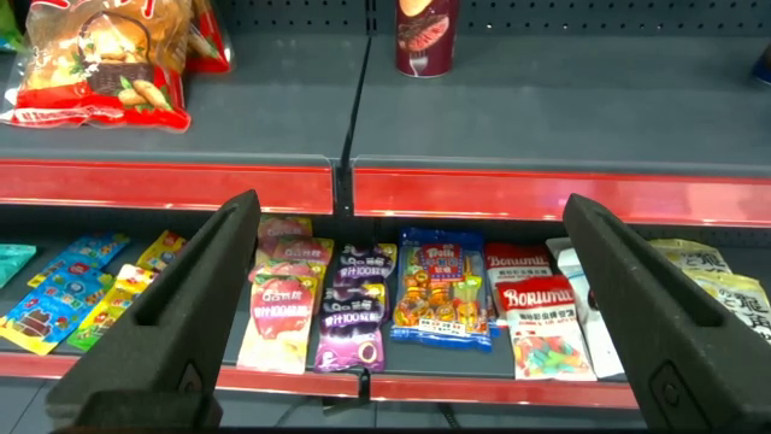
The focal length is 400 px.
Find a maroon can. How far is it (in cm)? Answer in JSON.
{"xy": [427, 17], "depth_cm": 38.4}
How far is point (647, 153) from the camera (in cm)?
31.6
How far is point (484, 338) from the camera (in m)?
0.607
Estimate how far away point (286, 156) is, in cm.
32.2
